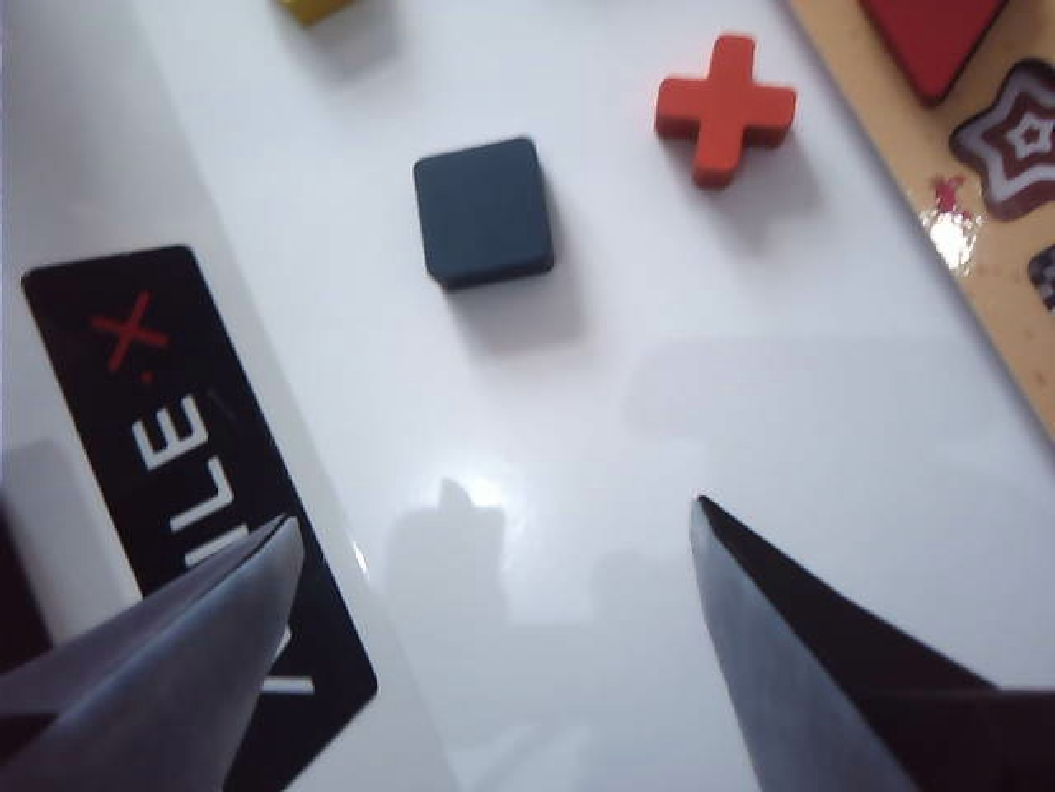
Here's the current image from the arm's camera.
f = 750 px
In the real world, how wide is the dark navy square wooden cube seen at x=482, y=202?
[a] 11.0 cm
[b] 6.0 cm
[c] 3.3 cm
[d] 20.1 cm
[c]

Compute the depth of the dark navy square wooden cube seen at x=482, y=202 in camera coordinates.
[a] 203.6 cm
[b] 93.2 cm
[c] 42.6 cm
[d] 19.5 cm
[d]

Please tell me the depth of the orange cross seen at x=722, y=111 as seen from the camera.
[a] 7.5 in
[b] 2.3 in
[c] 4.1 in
[a]

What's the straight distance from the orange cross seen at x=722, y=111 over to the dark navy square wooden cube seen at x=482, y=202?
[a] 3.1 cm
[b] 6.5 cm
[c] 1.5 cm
[b]

